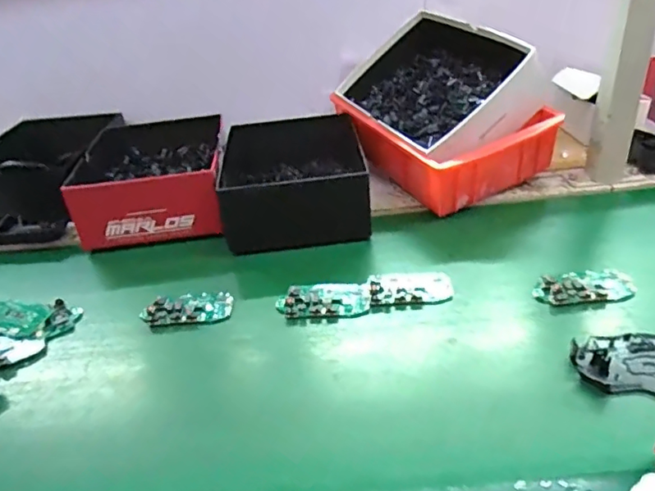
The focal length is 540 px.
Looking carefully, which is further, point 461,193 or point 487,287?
point 461,193

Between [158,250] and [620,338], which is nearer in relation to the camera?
[620,338]

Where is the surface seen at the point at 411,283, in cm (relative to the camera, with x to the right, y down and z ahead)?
(9.2, 4.1, 59.0)

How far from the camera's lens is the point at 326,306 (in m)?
0.567

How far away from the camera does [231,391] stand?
1.717 ft

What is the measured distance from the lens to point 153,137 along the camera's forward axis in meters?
0.877

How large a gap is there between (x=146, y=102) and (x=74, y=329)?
1.773ft

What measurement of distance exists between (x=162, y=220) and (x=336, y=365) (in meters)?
0.315

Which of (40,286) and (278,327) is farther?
(40,286)

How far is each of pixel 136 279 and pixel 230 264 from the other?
12.9cm

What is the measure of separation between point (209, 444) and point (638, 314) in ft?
1.420

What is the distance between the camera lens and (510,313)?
1.794 feet

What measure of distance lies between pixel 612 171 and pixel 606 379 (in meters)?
0.365

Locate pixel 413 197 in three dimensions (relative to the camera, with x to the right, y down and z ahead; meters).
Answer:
(0.120, -0.066, 0.750)

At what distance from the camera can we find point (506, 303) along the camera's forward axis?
56.1 centimetres

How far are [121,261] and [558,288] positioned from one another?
52.2 centimetres

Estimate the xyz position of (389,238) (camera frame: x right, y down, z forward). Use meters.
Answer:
(0.078, -0.009, 0.672)

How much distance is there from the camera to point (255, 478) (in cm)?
46.8

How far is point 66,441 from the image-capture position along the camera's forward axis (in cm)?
47.5

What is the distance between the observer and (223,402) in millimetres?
516

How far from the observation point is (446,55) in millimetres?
799

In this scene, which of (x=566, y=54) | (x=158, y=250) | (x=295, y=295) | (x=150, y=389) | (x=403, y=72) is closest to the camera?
(x=150, y=389)

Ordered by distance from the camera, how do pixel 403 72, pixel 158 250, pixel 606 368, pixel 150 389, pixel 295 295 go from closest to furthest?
pixel 606 368 < pixel 150 389 < pixel 295 295 < pixel 158 250 < pixel 403 72
